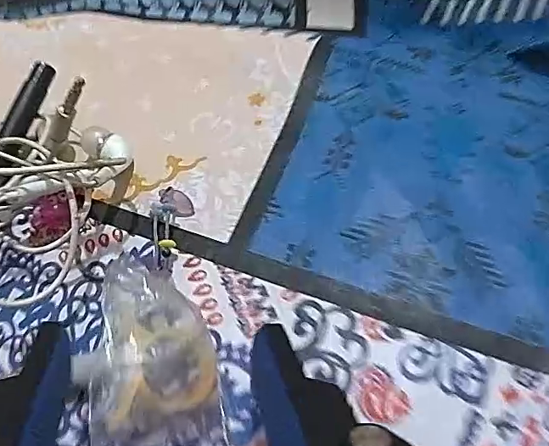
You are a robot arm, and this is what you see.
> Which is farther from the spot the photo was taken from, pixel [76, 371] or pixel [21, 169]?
Pixel [21, 169]
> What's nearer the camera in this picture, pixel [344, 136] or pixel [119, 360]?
Pixel [119, 360]
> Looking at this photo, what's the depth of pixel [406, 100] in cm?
18.2 centimetres
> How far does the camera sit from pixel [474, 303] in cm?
14.5 centimetres
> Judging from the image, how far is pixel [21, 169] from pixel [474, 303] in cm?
15.1 centimetres
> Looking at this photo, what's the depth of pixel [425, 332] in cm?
14.3 centimetres
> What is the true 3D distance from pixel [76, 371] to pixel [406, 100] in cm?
14.2 centimetres
